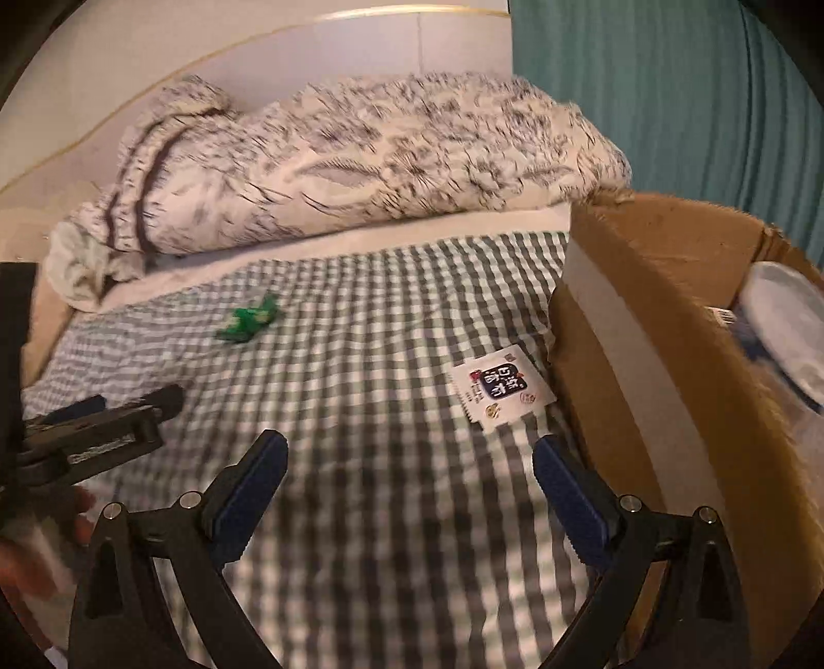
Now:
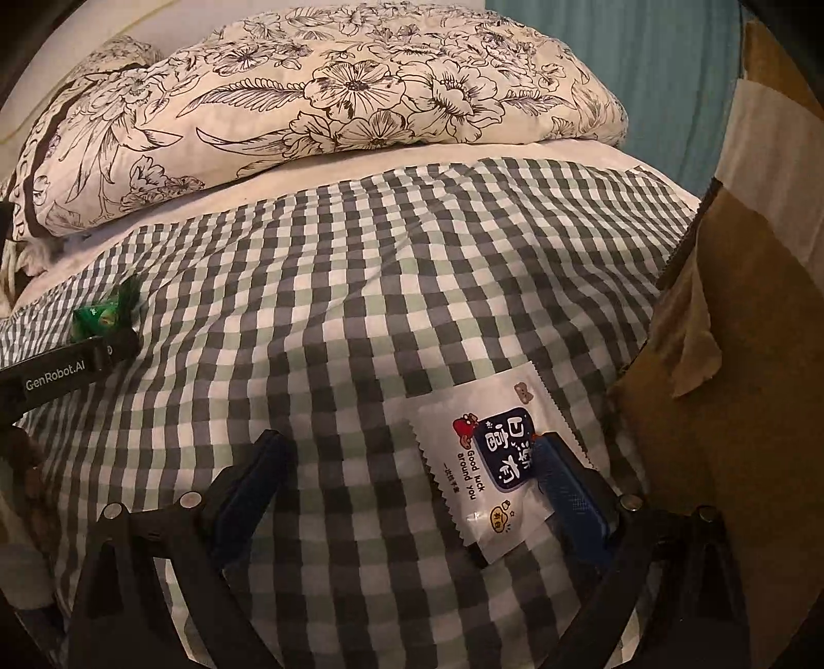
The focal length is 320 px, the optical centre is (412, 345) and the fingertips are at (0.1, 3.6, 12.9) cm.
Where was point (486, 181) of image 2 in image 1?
[501, 251]
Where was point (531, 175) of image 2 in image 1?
[531, 244]
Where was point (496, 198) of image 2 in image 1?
[506, 264]
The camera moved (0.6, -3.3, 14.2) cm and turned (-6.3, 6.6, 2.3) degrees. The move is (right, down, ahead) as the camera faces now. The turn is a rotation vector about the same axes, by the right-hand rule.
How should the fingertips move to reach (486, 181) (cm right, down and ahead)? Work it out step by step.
In image 1: (501, 251)
Lens distortion: too large to triangulate
Depth by eye ≈ 19.9 cm
Right of the camera ≈ 5.2 cm
Down from the camera ≈ -11.5 cm
Offset = (right, down, depth) - fingertips = (5.2, -11.5, 19.9) - (0.1, 3.6, 12.9) = (5.1, -15.1, 7.0) cm
If I closed now, would that point be between the fingertips? no
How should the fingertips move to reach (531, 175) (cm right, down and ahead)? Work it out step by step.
In image 1: (531, 244)
Lens distortion: too large to triangulate
Depth by eye ≈ 20.7 cm
Right of the camera ≈ 9.1 cm
Down from the camera ≈ -13.0 cm
Offset = (right, down, depth) - fingertips = (9.1, -13.0, 20.7) - (0.1, 3.6, 12.9) = (9.0, -16.6, 7.8) cm
If I closed now, would that point be between the fingertips? no
